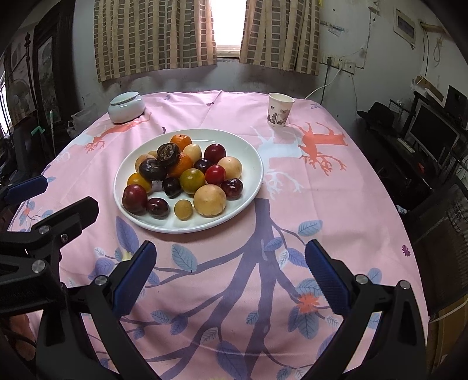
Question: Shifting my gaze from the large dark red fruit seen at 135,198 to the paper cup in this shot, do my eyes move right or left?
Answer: right

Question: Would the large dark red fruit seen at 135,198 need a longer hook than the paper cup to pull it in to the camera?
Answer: no

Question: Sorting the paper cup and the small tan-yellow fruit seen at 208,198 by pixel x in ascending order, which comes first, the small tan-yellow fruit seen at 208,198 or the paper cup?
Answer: the small tan-yellow fruit

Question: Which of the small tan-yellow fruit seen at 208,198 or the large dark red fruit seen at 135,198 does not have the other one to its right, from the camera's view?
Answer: the small tan-yellow fruit

